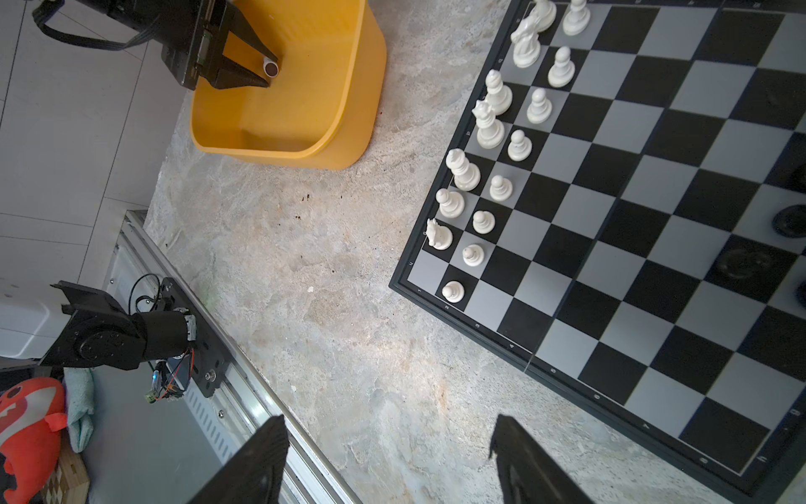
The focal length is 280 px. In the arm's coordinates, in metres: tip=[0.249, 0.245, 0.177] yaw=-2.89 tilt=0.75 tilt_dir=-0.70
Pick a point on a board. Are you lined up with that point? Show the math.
Board: at (656, 181)
Spot straight below the gripper: (478, 357)
Error right in the image ≈ 0.116 m
Error up in the image ≈ 0.112 m
Image right, in the arm's axes = (cos(yaw), sin(yaw)) = (cos(-2.89), sin(-2.89)) = (-0.969, -0.249)
Image up, in the arm's axes = (-sin(yaw), cos(yaw)) = (0.249, -0.969)
Move = error right × image right + error up × image up = 0.116 × (-0.969, -0.249) + 0.112 × (0.249, -0.969) = (-0.085, -0.137) m
Target = tip + move = (0.249, 0.245) + (-0.085, -0.137) = (0.164, 0.108) m
Distance to move = √((-0.085)² + (-0.137)²) = 0.161 m
Lined up (within 0.02 m)? 0.161 ≥ 0.02, so no
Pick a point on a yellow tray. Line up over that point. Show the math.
Yellow tray: at (300, 123)
Spot straight below the gripper: (478, 357)
Error right in the image ≈ -0.199 m
Error up in the image ≈ 0.251 m
Image right, in the arm's axes = (cos(yaw), sin(yaw)) = (cos(-2.89), sin(-2.89)) = (-0.969, -0.249)
Image up, in the arm's axes = (-sin(yaw), cos(yaw)) = (0.249, -0.969)
Move = error right × image right + error up × image up = -0.199 × (-0.969, -0.249) + 0.251 × (0.249, -0.969) = (0.255, -0.194) m
Target = tip + move = (0.249, 0.245) + (0.255, -0.194) = (0.504, 0.051) m
Distance to move = √(0.255² + (-0.194)²) = 0.320 m
Lined up before moving (within 0.02 m)? 0.320 ≥ 0.02, so no
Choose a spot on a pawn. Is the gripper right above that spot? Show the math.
Pawn: at (561, 72)
Spot straight below the gripper: (478, 357)
Error right in the image ≈ 0.070 m
Error up in the image ≈ 0.189 m
Image right, in the arm's axes = (cos(yaw), sin(yaw)) = (cos(-2.89), sin(-2.89)) = (-0.969, -0.249)
Image up, in the arm's axes = (-sin(yaw), cos(yaw)) = (0.249, -0.969)
Move = error right × image right + error up × image up = 0.070 × (-0.969, -0.249) + 0.189 × (0.249, -0.969) = (-0.021, -0.201) m
Target = tip + move = (0.249, 0.245) + (-0.021, -0.201) = (0.228, 0.044) m
Distance to move = √((-0.021)² + (-0.201)²) = 0.202 m
Lined up (within 0.02 m)? 0.202 ≥ 0.02, so no
